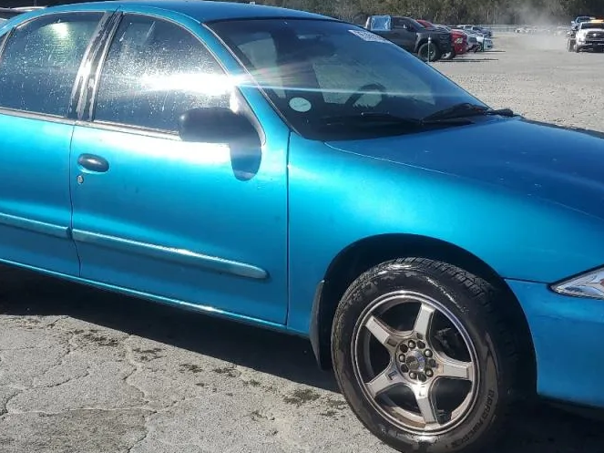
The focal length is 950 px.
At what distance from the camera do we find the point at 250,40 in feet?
13.7

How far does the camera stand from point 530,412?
12.5ft

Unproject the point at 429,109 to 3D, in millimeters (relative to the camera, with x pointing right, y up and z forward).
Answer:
(561, 512, 4200)

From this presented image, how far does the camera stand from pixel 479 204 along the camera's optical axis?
3.23m

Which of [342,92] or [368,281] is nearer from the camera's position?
[368,281]

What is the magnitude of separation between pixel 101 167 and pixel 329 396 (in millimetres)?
1393

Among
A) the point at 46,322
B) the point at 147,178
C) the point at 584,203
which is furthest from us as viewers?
the point at 46,322

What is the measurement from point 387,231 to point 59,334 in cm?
208

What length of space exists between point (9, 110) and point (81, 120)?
1.75 feet

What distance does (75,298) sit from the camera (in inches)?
210

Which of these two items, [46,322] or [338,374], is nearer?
[338,374]

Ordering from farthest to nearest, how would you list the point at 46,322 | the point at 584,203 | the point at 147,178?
the point at 46,322, the point at 147,178, the point at 584,203

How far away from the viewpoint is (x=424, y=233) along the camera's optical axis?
3271mm

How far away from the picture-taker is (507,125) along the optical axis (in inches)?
165

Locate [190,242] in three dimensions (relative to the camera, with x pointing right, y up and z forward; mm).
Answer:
(-455, -67, 3909)

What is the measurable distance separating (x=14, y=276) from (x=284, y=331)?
2.61 metres

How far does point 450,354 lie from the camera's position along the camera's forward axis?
130 inches

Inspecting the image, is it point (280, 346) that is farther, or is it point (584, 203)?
point (280, 346)

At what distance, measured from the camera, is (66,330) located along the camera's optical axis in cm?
477

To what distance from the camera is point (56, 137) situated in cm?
436

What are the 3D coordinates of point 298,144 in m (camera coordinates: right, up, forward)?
(-0.01, 0.31, 3.65)

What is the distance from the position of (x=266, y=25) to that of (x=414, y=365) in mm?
1843

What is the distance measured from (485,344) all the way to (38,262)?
237 centimetres
